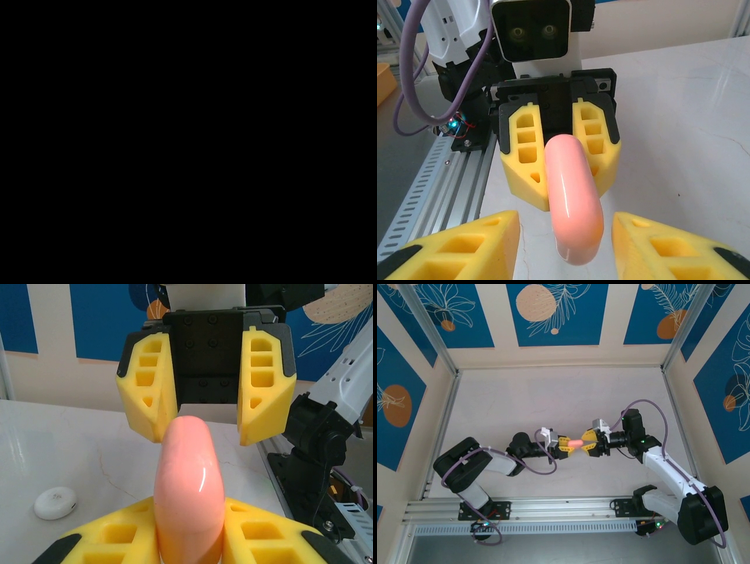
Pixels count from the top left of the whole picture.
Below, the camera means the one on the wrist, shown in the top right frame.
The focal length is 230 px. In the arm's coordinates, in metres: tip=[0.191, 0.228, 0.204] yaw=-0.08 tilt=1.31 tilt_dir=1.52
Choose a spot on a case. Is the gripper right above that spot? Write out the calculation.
Case: pixel (573, 197)
Where the gripper would land: (565, 222)
Offset right in the picture ~ 0.005 m
Offset up in the picture ~ 0.004 m
Picture right, in the arm's axes = (cos(yaw), sin(yaw)) = (cos(-0.08), sin(-0.08)) = (0.997, -0.080)
Picture up, in the arm's axes = (-sin(yaw), cos(yaw)) = (0.080, 0.997)
Move = offset right * picture right + offset up * picture up = 0.005 * (0.997, -0.080) + 0.004 * (0.080, 0.997) = (0.005, 0.004) m
Target = tip + move = (0.191, 0.228) + (0.005, 0.004) = (0.196, 0.232) m
Length of the move = sqrt(0.005**2 + 0.004**2) = 0.006 m
Lined up (within 0.02 m)? 0.006 < 0.02, so yes
